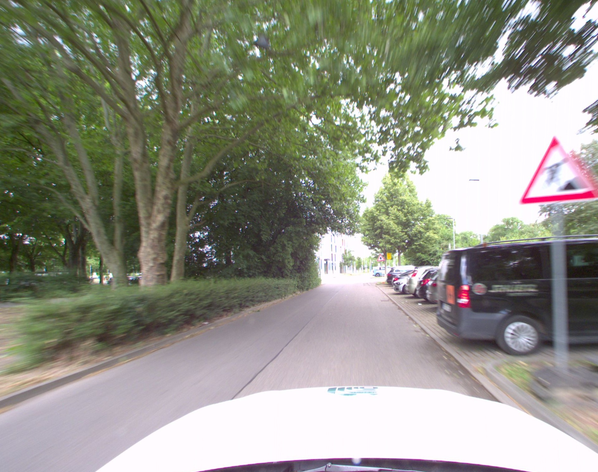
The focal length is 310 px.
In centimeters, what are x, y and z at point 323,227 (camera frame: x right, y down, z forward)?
(160, -48, 1938)

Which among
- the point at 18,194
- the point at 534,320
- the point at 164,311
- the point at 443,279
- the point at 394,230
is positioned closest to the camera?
the point at 534,320

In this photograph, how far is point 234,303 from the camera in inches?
428

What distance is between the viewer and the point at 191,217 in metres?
14.2

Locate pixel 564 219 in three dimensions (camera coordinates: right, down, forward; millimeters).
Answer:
(14638, -992, 15398)

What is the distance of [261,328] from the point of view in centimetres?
820

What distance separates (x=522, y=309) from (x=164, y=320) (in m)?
7.16

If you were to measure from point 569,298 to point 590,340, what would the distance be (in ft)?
2.29

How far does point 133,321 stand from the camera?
6382mm

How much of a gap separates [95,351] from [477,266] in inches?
261

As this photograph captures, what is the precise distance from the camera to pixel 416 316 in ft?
29.8

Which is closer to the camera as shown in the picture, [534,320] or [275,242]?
[534,320]

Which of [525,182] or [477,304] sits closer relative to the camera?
[525,182]

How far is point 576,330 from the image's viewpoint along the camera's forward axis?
4336 millimetres

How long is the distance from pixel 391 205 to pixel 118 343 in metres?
28.2

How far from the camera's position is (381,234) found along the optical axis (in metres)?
31.1

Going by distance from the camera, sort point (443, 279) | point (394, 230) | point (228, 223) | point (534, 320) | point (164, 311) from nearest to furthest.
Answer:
point (534, 320)
point (443, 279)
point (164, 311)
point (228, 223)
point (394, 230)

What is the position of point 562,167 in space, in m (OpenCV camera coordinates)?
(2.73, -0.72, 2.93)

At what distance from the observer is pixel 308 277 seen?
22148mm

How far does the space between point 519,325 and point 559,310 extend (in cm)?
68

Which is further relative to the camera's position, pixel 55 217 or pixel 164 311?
pixel 55 217

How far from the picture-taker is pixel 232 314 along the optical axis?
1055 cm

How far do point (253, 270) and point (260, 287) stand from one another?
3143 mm
